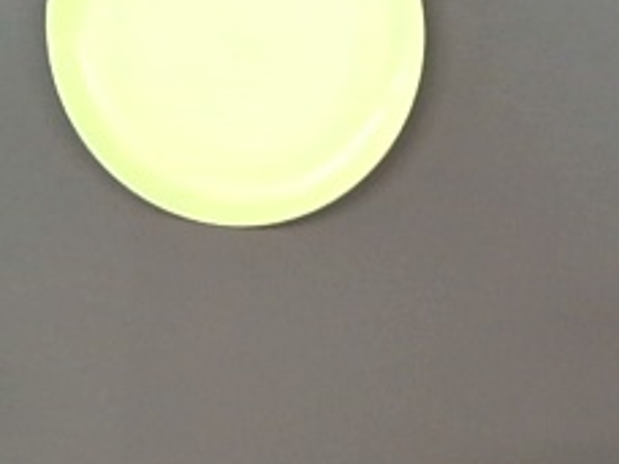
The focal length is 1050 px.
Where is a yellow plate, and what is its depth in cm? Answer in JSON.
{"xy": [234, 20], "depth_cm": 52.1}
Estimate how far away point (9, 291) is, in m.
0.57
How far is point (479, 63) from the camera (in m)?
0.53
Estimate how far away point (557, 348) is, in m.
0.57
